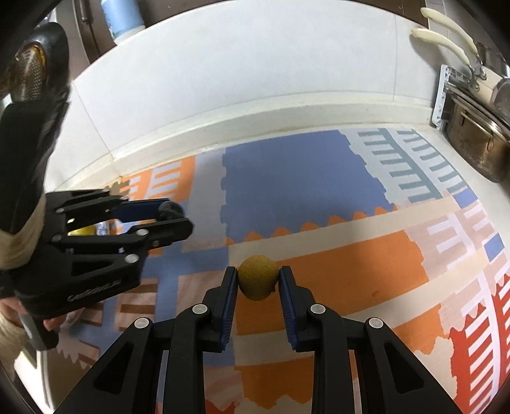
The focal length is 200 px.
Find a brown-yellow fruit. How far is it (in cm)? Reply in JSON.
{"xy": [257, 273], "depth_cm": 11.2}
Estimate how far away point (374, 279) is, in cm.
14.2
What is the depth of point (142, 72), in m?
0.203
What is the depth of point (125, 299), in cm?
16.7
